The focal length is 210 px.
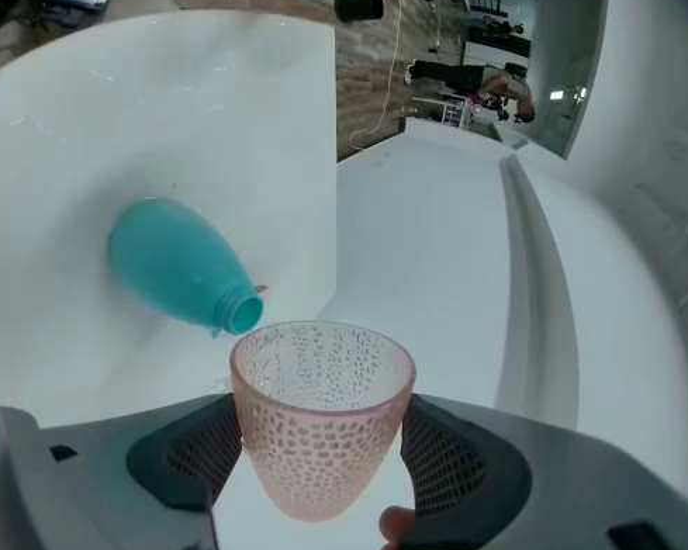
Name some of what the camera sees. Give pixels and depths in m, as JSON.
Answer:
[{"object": "teal container", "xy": [170, 266], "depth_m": 0.097}]

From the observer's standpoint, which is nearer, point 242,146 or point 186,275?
point 186,275

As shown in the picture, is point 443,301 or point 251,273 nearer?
point 251,273

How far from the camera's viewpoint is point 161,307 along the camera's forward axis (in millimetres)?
102

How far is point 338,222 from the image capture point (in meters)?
0.966

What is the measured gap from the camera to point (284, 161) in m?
0.263

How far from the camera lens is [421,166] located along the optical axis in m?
1.519

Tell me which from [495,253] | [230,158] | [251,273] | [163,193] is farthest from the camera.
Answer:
[495,253]

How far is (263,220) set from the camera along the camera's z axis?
274mm

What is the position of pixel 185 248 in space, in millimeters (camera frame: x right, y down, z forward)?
(-91, -17, 103)

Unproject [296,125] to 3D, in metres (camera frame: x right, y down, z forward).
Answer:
(-0.060, -0.201, 0.250)

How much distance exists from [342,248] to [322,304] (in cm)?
32.5

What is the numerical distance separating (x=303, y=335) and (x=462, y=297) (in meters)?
0.728

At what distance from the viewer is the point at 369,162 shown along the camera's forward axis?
60.40 inches

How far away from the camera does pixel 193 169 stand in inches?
6.39

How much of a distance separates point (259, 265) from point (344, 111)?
164.9 cm

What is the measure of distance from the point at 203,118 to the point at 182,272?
0.158 meters

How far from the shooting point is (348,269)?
2.507 ft
